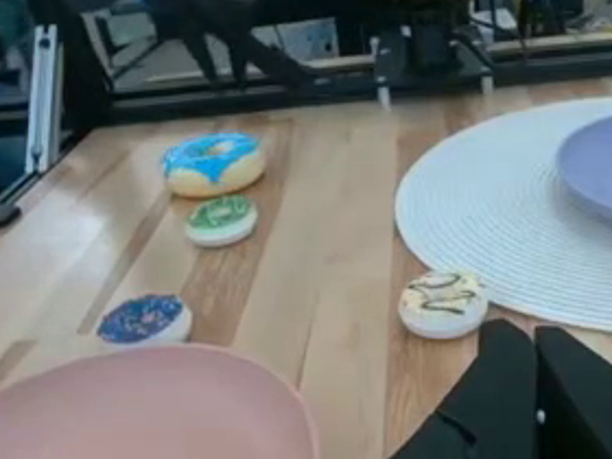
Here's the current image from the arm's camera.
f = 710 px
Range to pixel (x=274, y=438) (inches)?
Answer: 12.7
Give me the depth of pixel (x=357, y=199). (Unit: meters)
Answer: 0.550
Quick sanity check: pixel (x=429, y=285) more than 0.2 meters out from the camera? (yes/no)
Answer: yes
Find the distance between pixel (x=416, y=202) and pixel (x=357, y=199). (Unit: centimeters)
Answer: 5.0
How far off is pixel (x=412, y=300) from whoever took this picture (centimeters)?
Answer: 38.6
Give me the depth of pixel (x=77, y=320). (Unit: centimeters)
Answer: 46.7
